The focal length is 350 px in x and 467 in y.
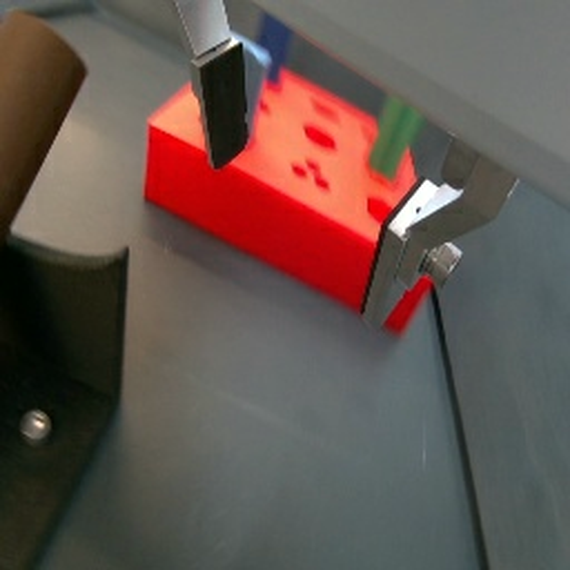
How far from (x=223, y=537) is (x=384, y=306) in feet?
0.359

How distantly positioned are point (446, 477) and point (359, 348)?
3.33 inches

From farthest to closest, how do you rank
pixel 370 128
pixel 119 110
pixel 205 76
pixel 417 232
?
pixel 370 128, pixel 119 110, pixel 205 76, pixel 417 232

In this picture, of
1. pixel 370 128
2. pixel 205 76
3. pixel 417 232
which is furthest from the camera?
pixel 370 128

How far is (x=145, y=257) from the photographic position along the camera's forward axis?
0.244 metres

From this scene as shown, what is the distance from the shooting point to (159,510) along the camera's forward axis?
0.514 feet

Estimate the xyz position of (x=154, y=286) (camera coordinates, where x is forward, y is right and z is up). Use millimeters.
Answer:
(232, -83, -1)

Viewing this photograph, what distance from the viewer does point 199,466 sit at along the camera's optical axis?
0.174 metres

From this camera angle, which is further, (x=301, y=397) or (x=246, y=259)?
(x=246, y=259)

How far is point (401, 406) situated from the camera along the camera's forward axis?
0.799 ft

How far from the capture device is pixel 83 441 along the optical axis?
0.155m

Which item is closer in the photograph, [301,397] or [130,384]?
[130,384]

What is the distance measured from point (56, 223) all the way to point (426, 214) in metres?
0.236

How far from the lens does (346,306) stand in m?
0.287

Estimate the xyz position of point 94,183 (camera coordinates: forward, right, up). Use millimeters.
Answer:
(271, -144, 60)

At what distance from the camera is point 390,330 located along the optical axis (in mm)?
288

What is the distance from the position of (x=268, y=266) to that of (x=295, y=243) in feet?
0.090

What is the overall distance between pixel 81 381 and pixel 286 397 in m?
0.113

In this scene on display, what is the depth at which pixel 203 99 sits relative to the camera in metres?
0.135

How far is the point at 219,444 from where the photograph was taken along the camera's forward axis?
0.604 feet

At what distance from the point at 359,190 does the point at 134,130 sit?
0.218m

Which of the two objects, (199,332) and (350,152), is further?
(350,152)

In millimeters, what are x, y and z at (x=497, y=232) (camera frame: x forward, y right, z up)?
(340, 216, 39)
